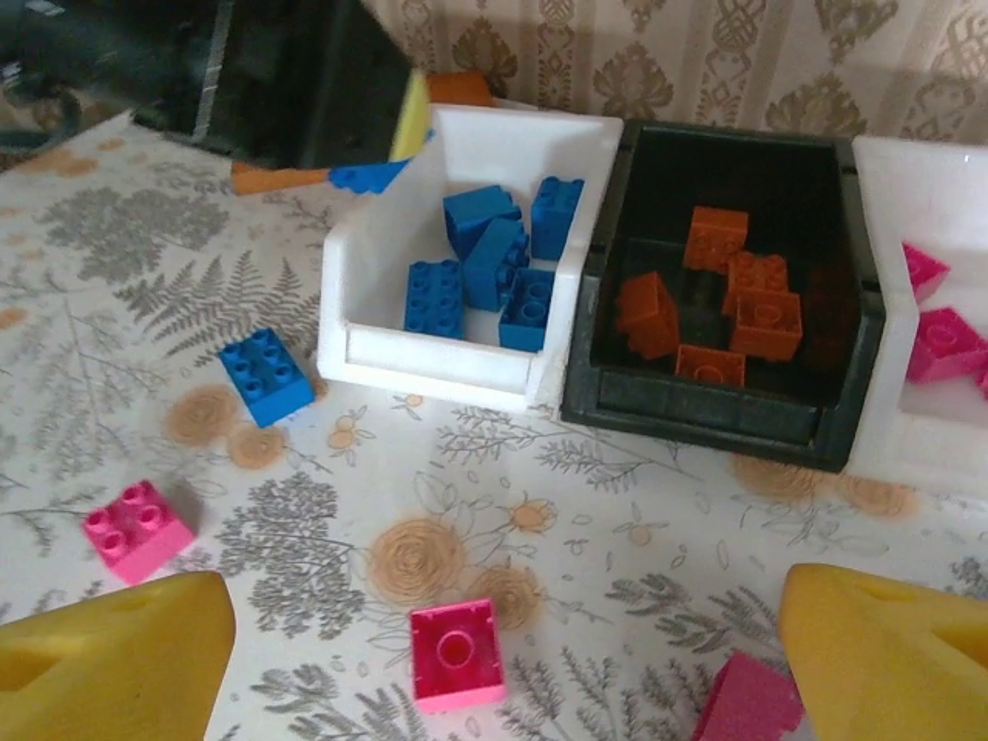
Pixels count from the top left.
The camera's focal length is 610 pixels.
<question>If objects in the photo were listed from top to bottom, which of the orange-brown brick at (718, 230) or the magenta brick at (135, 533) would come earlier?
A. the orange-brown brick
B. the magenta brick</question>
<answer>A</answer>
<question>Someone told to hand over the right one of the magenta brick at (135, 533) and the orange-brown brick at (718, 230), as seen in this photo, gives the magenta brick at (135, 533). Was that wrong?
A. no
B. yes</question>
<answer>B</answer>
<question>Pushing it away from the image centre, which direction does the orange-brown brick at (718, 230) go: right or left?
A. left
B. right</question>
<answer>B</answer>
